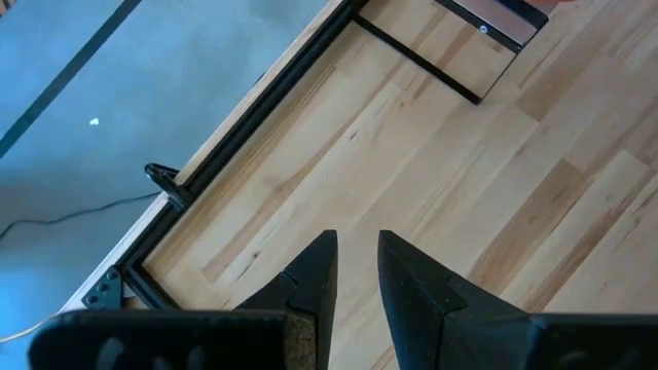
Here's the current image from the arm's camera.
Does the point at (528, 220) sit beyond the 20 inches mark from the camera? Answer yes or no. No
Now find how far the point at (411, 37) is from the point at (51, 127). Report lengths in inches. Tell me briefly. Roughly 70.8 inches in a straight line.
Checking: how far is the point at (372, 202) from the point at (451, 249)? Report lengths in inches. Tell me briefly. About 4.3 inches.
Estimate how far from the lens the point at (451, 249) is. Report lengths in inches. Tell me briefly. Its depth is about 15.7 inches.
